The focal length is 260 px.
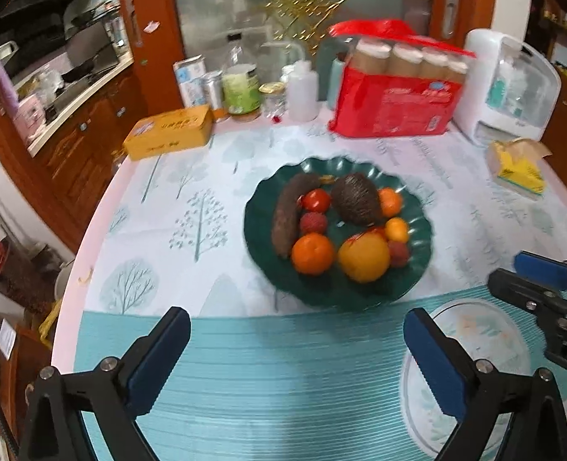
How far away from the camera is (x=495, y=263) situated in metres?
0.280

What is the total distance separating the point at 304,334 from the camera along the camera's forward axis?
251 mm

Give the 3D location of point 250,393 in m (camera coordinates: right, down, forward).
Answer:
(-0.034, 0.159, 0.214)

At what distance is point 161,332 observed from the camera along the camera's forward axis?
86 mm

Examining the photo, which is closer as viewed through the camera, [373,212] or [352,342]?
[352,342]

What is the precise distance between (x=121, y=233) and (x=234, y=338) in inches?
9.87

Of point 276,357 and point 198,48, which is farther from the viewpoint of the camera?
point 198,48

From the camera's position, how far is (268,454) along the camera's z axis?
0.174 meters

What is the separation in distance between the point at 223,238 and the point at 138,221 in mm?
153

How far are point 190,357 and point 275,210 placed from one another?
0.643 feet

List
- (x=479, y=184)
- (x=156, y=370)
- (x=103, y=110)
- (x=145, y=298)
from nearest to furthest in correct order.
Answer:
1. (x=156, y=370)
2. (x=145, y=298)
3. (x=479, y=184)
4. (x=103, y=110)

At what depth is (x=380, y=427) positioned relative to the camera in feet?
0.598

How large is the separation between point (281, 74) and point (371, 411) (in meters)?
0.599

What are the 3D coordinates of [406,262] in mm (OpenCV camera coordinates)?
(140, 36, 270)

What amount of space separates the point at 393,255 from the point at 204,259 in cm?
22.5

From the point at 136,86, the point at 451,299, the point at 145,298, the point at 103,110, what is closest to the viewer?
the point at 451,299

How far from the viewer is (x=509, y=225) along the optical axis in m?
0.319

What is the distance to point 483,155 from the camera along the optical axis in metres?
0.440

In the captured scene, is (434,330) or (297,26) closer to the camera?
(434,330)

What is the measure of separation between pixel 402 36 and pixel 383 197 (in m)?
0.290

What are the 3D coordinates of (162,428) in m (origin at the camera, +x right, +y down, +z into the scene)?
(-0.129, 0.203, 0.187)

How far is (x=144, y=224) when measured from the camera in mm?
355

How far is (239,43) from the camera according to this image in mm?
395
